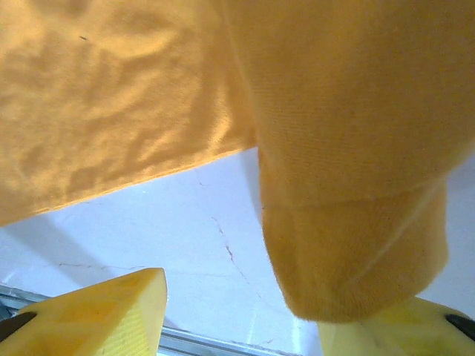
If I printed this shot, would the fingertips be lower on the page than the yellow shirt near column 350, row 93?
yes
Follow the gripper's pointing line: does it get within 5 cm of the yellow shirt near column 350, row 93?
no
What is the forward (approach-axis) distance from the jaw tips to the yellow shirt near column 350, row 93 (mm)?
24 mm
